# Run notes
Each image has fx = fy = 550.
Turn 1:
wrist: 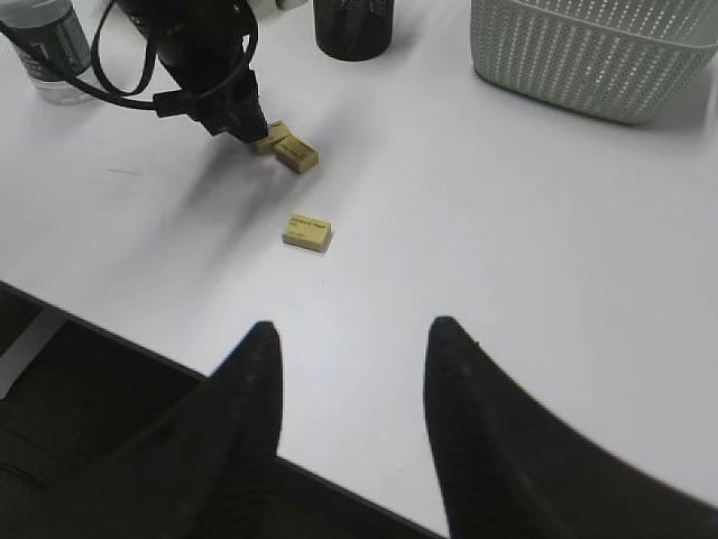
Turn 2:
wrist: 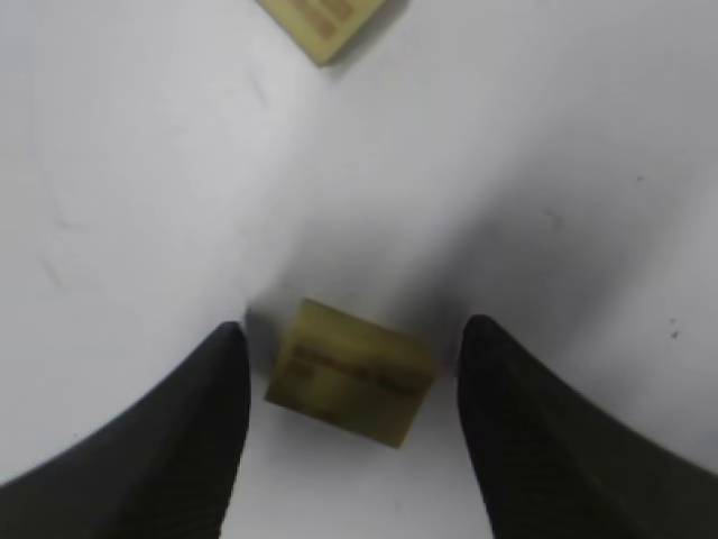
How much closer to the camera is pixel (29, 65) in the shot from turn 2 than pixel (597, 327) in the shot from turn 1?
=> 255mm.
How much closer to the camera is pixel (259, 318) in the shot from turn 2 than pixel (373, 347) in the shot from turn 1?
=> 230mm.
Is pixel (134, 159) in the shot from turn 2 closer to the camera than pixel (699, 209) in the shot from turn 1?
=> Yes.
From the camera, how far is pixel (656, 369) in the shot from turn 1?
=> 340mm.
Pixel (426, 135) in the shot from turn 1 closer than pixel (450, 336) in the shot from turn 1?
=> No.
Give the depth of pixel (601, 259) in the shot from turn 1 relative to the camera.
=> 387mm.
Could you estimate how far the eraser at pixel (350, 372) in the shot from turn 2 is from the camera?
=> 108mm.
